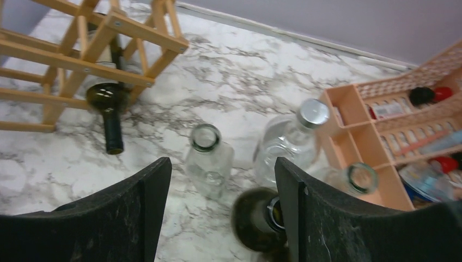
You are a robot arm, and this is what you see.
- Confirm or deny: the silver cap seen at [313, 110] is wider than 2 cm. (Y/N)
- Y
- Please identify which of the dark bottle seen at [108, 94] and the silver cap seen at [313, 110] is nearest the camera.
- the silver cap
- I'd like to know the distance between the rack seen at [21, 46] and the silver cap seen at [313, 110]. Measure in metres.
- around 0.376 m
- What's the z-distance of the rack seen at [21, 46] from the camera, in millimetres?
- around 303 mm
